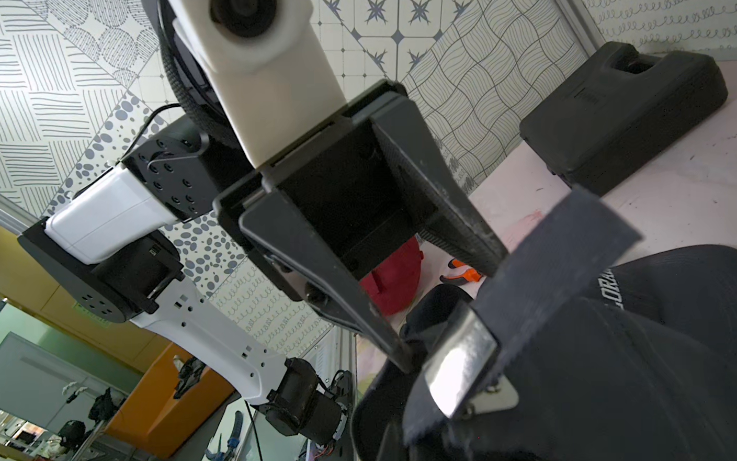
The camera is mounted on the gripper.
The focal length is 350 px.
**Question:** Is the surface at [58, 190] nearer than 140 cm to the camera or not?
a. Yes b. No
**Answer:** a.

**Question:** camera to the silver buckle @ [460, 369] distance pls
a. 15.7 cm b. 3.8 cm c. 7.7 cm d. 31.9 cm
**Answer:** c.

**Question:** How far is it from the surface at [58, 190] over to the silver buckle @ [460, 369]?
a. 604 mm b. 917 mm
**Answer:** b.

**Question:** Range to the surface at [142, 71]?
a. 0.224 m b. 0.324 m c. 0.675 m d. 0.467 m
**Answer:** c.

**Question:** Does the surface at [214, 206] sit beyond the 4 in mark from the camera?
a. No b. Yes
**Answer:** b.

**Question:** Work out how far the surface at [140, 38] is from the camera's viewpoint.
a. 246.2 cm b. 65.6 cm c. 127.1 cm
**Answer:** b.

